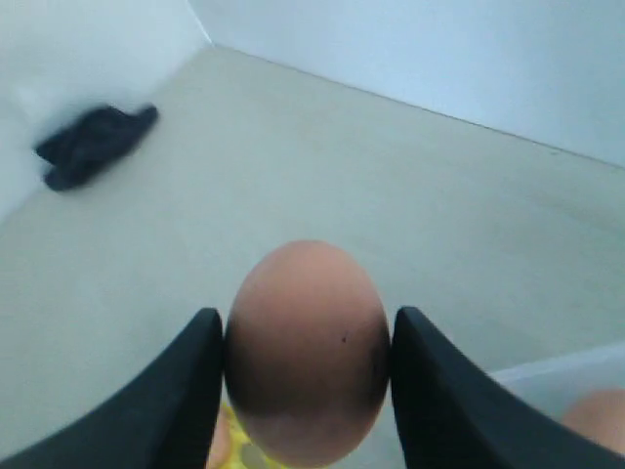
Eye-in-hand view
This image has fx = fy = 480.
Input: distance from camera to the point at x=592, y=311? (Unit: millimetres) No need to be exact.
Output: Roughly 321 mm.
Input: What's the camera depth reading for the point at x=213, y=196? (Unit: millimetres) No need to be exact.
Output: Roughly 593 mm.
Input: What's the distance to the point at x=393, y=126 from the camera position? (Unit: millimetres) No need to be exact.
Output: Roughly 532 mm.
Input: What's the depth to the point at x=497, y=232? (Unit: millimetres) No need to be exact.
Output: Roughly 391 mm.
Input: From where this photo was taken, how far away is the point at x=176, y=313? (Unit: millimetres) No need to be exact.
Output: Roughly 490 mm.
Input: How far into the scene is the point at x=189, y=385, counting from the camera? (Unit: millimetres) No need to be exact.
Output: Roughly 88 mm.
